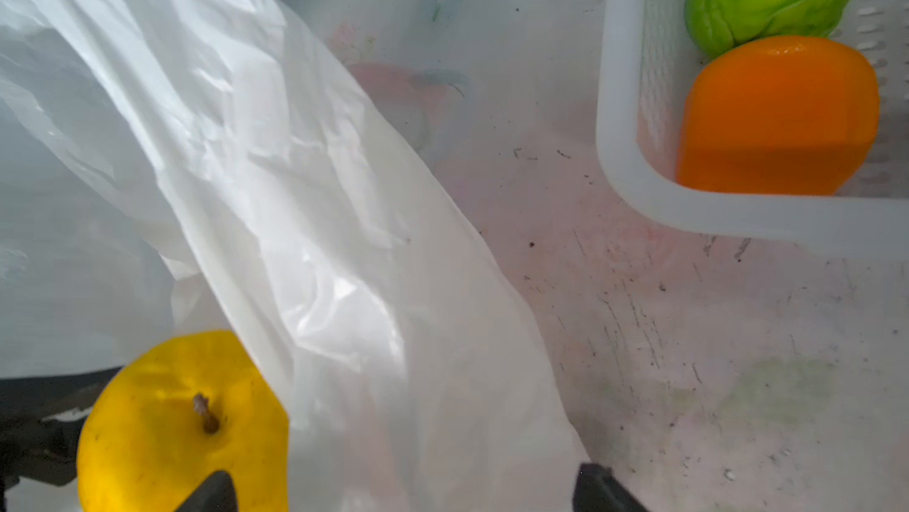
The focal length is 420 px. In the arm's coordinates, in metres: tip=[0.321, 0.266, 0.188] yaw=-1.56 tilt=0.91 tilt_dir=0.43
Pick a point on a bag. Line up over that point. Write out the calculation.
Bag: at (140, 100)
Spot straight below the gripper: (536, 437)
Gap right in the picture ~ -0.034 m
Gap up in the picture ~ 0.074 m
Picture right, in the arm's axes = (cos(yaw), sin(yaw)) = (cos(-1.56), sin(-1.56)) = (0.011, -1.000)
Picture up, in the arm's axes = (-sin(yaw), cos(yaw)) = (1.000, 0.011)
Move = gap right * picture right + gap up * picture up = -0.034 * (0.011, -1.000) + 0.074 * (1.000, 0.011) = (0.074, 0.035) m
Target = tip + move = (0.321, 0.266) + (0.074, 0.035) = (0.395, 0.301) m
Length of the move = sqrt(0.074**2 + 0.035**2) = 0.082 m
Already lined up (within 0.02 m)? 0.082 >= 0.02, so no
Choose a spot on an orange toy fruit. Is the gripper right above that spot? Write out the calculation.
Orange toy fruit: at (782, 102)
Spot straight below the gripper: (536, 437)
Gap right in the picture ~ 0.127 m
Gap up in the picture ~ 0.131 m
Picture right, in the arm's axes = (cos(yaw), sin(yaw)) = (cos(-1.56), sin(-1.56)) = (0.011, -1.000)
Picture up, in the arm's axes = (-sin(yaw), cos(yaw)) = (1.000, 0.011)
Move = gap right * picture right + gap up * picture up = 0.127 * (0.011, -1.000) + 0.131 * (1.000, 0.011) = (0.132, -0.126) m
Target = tip + move = (0.321, 0.266) + (0.132, -0.126) = (0.453, 0.140) m
Length of the move = sqrt(0.132**2 + (-0.126)**2) = 0.182 m
Lined up (within 0.02 m)? 0.182 >= 0.02, so no
